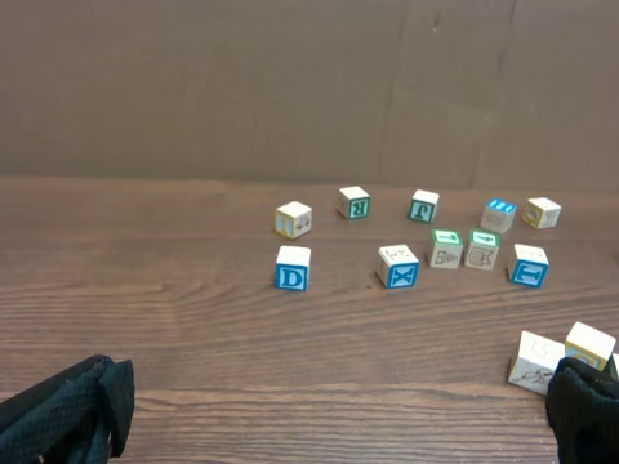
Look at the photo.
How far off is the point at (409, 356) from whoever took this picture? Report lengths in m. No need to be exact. roughly 0.33 m
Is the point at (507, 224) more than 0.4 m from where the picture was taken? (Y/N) Y
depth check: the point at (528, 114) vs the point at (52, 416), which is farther the point at (528, 114)
